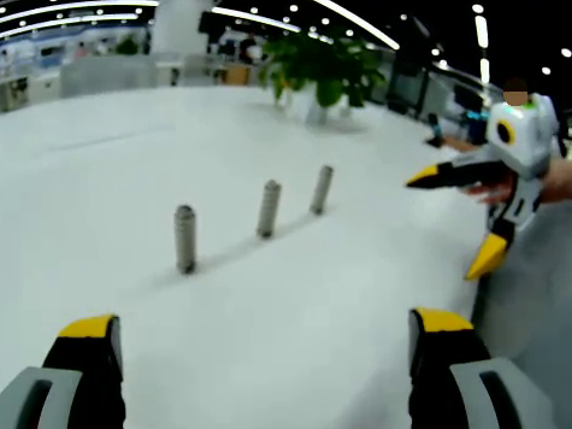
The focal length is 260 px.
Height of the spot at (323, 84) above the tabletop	12.1 cm
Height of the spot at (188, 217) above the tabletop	5.5 cm
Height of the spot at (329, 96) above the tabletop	9.3 cm
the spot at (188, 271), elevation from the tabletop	0.0 cm
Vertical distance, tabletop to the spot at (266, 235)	0.0 cm
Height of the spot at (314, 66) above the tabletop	16.3 cm
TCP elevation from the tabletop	5.0 cm
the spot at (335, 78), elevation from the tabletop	14.4 cm
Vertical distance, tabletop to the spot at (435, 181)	7.3 cm
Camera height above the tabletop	15.8 cm
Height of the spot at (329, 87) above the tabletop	11.7 cm
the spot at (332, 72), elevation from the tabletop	15.8 cm
